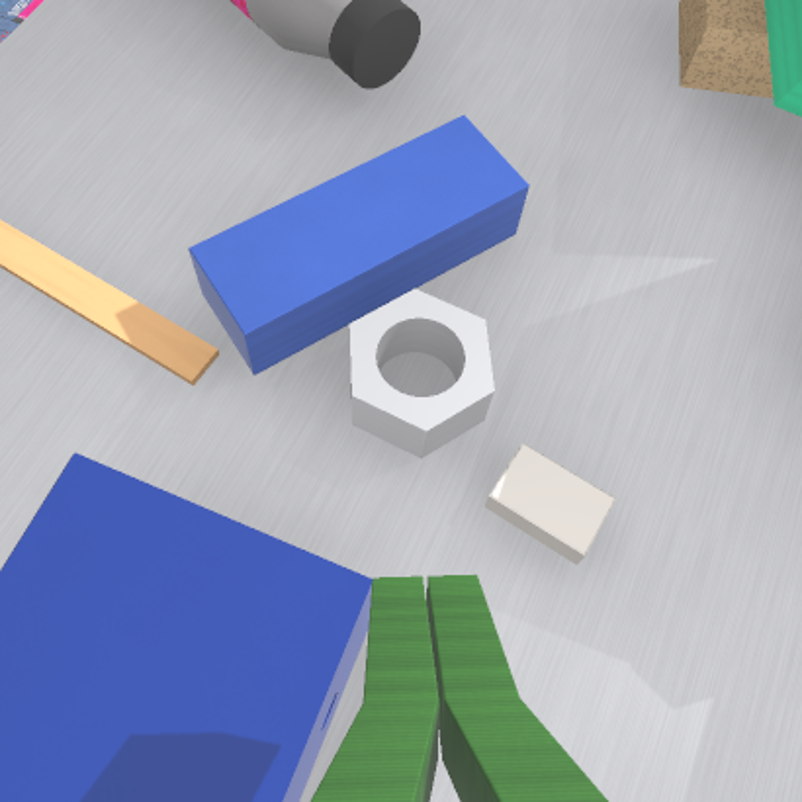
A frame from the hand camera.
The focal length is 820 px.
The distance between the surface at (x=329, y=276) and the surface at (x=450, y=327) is 3.7 cm.
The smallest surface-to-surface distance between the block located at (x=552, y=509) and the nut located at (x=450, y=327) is 1.4 cm.
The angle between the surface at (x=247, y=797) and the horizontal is 0 degrees.
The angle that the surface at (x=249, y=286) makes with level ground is 0 degrees.
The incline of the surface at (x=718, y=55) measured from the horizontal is 90 degrees.
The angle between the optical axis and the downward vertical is 25 degrees.
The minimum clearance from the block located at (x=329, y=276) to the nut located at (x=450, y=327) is 1.0 cm.
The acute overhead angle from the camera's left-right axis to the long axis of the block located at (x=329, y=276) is 33 degrees.
